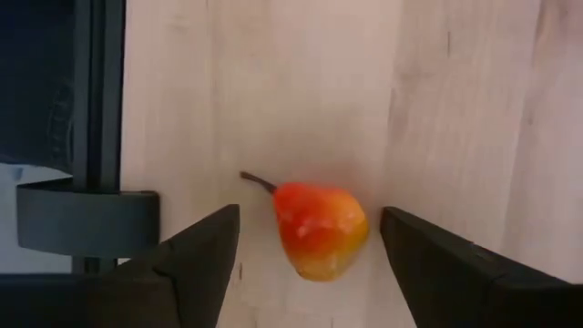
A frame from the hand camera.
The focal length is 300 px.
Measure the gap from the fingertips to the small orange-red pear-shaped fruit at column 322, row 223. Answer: It's 2.5 centimetres.
